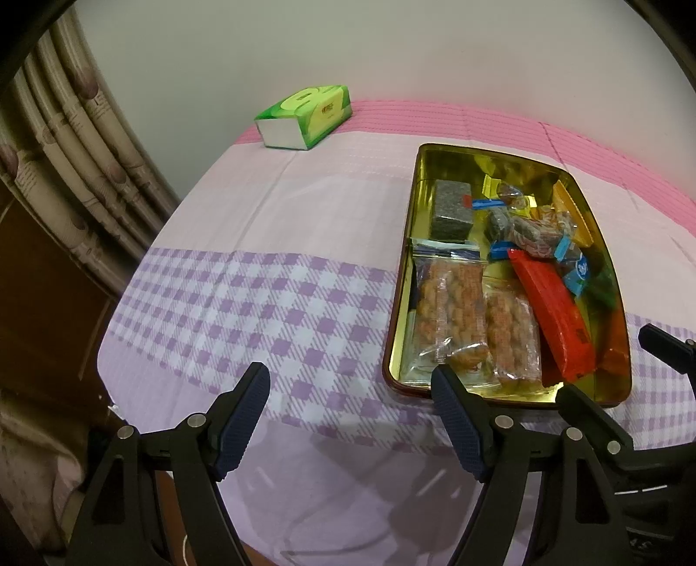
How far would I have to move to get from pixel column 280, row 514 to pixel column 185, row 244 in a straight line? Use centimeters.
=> 31.6 centimeters
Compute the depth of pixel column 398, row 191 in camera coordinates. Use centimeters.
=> 27.3 centimeters
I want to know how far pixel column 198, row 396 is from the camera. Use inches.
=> 7.6 inches
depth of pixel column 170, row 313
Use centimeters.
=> 24.4 centimeters
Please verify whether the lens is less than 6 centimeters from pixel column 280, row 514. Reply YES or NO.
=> NO
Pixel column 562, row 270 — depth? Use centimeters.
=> 17.3 centimeters
